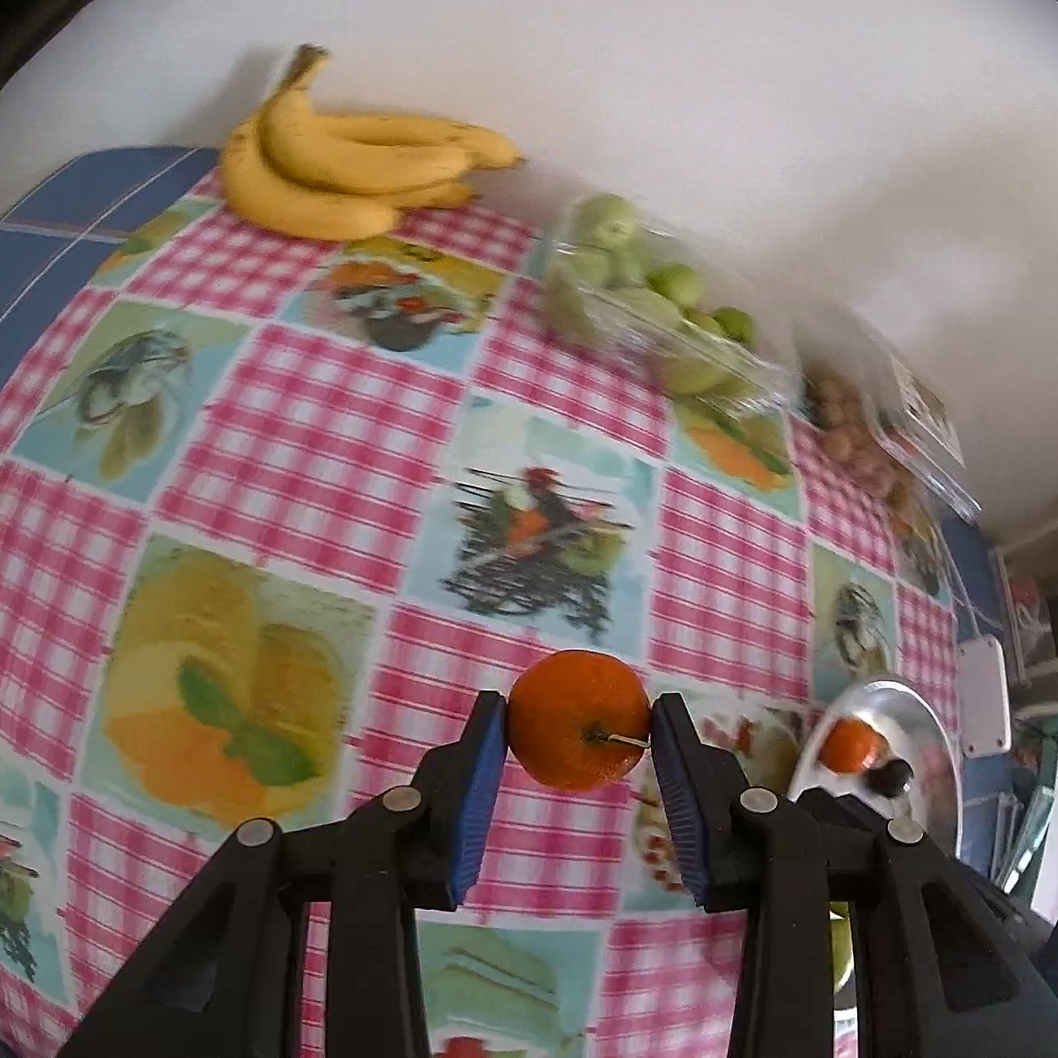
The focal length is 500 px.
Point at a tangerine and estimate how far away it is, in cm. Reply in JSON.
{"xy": [571, 699], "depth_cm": 11.1}
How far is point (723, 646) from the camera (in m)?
0.268
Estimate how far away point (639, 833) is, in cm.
21.1
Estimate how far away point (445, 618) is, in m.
0.210
